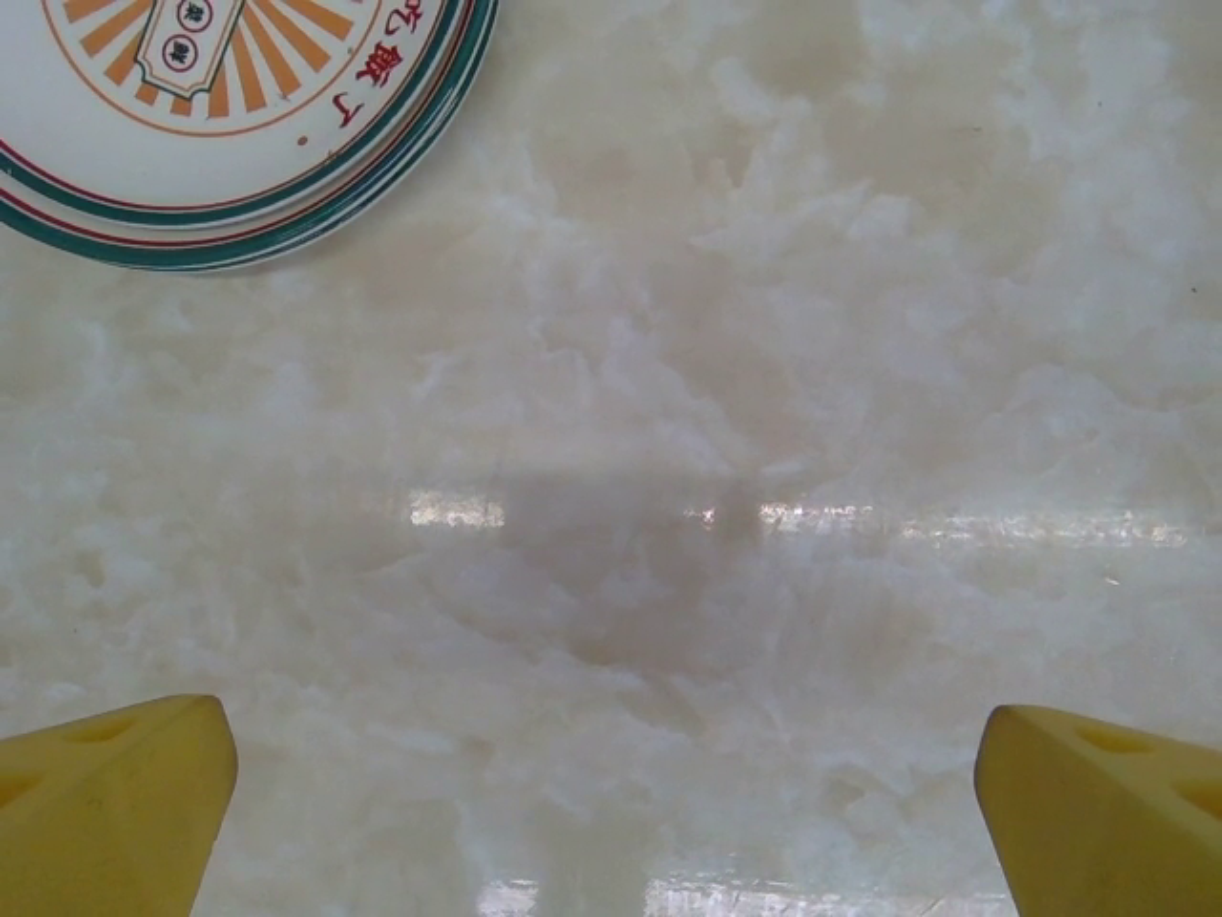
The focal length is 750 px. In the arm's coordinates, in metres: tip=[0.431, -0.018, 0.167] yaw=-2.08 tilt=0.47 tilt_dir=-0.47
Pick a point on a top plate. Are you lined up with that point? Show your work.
Top plate: at (159, 113)
Going straight down, the gripper lands at: (611, 575)
Offset right in the image ≈ -0.143 m
Offset up in the image ≈ 0.145 m
Image right, in the arm's axes = (cos(yaw), sin(yaw)) = (cos(-2.08), sin(-2.08)) = (-0.487, -0.873)
Image up, in the arm's axes = (-sin(yaw), cos(yaw)) = (0.873, -0.487)
Move = offset right × image right + offset up × image up = -0.143 × (-0.487, -0.873) + 0.145 × (0.873, -0.487) = (0.196, 0.054) m
Goal = tip + move = (0.431, -0.018) + (0.196, 0.054) = (0.627, 0.036) m
Distance to move = √(0.196² + 0.054²) = 0.203 m
Lined up (within 0.02 m)? 0.203 ≥ 0.02, so no
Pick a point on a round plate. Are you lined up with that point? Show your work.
Round plate: at (256, 239)
Going straight down, the gripper lands at: (611, 575)
Offset right in the image ≈ -0.106 m
Offset up in the image ≈ 0.102 m
Image right, in the arm's axes = (cos(yaw), sin(yaw)) = (cos(-2.08), sin(-2.08)) = (-0.487, -0.873)
Image up, in the arm's axes = (-sin(yaw), cos(yaw)) = (0.873, -0.487)
Move = offset right × image right + offset up × image up = -0.106 × (-0.487, -0.873) + 0.102 × (0.873, -0.487) = (0.141, 0.043) m
Goal = tip + move = (0.431, -0.018) + (0.141, 0.043) = (0.572, 0.025) m
Distance to move = √(0.141² + 0.043²) = 0.147 m
Lined up (within 0.02 m)? 0.147 ≥ 0.02, so no
